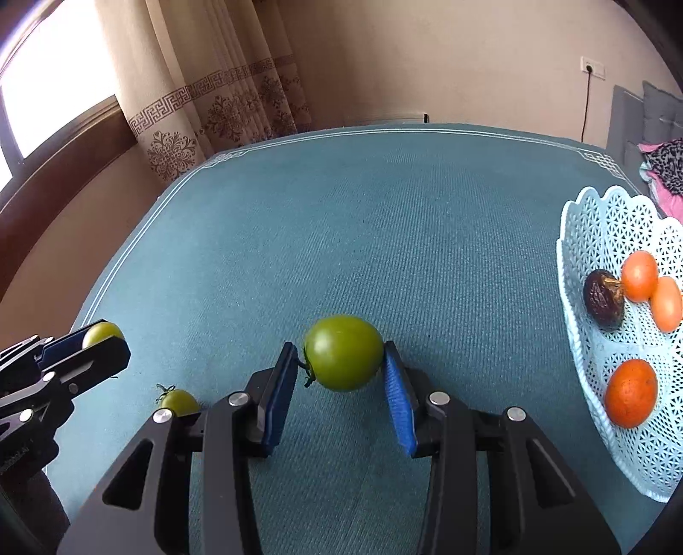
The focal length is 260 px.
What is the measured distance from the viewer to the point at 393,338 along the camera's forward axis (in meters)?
0.149

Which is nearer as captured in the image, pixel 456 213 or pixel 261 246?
pixel 456 213

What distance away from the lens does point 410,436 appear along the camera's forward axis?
0.068 m

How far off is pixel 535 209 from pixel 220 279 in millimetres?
289

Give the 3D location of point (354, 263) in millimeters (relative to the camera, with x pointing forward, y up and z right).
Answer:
(189, 14, 11)

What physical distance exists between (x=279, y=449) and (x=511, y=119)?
1491 mm

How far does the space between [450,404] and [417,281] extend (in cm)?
10.5

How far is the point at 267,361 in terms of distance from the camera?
155 millimetres

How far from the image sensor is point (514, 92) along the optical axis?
791mm

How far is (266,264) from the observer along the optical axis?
0.208 meters

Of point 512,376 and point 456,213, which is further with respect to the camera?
point 456,213

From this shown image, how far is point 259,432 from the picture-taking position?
0.222 ft

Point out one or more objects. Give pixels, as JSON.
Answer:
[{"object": "pale blue lattice basket", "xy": [598, 239]}, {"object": "dark fruit", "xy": [603, 299]}]

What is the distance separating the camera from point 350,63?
928mm

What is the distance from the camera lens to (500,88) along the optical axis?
2.651ft

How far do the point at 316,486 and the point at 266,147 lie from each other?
18.05 inches

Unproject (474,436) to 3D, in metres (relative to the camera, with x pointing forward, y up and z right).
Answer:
(0.057, -0.043, 0.038)

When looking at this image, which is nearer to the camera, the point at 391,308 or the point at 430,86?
the point at 391,308
